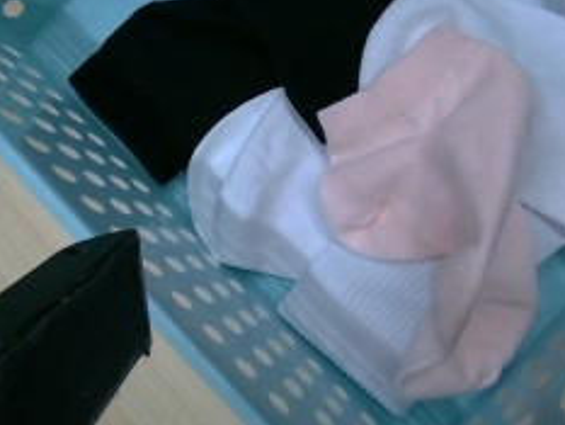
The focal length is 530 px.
Operator: How far from the camera would you say the pink sock near x=423, y=166 is in centimetres? No need to be exact.
Robot: 19
Operator: How far from the camera would you say the black sock near x=241, y=32 is in centimetres? No need to be exact.
Robot: 23
Operator: How far from the camera would you say the basket near x=241, y=406 is in centimetres? No need to be exact.
Robot: 15
Operator: How far from the camera would you say the point at x=406, y=304 is in centimetres? No need to be exact.
Robot: 21
Operator: How far from the camera would you say the point at x=558, y=117 is in centimetres? No need to be exact.
Robot: 19
Operator: How far from the camera would you say the point at x=474, y=319 is in centimetres? No need to be exact.
Robot: 20
